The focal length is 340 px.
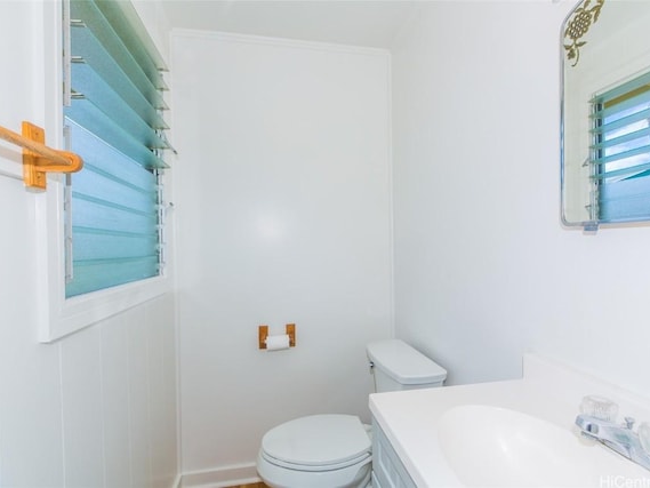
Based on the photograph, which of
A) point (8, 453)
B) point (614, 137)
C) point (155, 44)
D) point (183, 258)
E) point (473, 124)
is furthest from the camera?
point (183, 258)

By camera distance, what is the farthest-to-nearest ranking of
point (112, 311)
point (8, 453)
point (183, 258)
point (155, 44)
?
point (183, 258)
point (155, 44)
point (112, 311)
point (8, 453)

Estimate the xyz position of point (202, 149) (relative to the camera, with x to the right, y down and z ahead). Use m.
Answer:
(-0.64, -0.50, 1.81)

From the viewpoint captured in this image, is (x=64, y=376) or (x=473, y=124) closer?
(x=64, y=376)

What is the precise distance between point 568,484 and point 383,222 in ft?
4.88

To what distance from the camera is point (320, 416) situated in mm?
1600

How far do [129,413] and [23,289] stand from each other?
27.0 inches

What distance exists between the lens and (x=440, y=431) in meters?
0.71

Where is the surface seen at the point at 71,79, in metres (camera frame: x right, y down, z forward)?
(-0.62, -0.40, 0.85)

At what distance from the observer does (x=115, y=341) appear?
1046 millimetres

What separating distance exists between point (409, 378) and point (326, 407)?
86cm

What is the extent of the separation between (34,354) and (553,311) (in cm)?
120

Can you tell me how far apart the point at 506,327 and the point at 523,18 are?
0.91m

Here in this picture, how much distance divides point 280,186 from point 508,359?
1.34 meters

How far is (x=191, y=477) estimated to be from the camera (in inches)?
70.8

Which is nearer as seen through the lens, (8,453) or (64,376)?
(8,453)

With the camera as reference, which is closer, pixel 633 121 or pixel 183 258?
pixel 633 121

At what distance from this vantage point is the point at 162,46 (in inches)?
64.1

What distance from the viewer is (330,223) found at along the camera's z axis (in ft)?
6.39

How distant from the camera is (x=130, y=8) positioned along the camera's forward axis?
1203 mm

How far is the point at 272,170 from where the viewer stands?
1.88 m

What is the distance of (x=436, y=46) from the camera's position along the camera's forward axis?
1490 millimetres

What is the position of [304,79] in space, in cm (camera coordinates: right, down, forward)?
(-11, -92, 192)
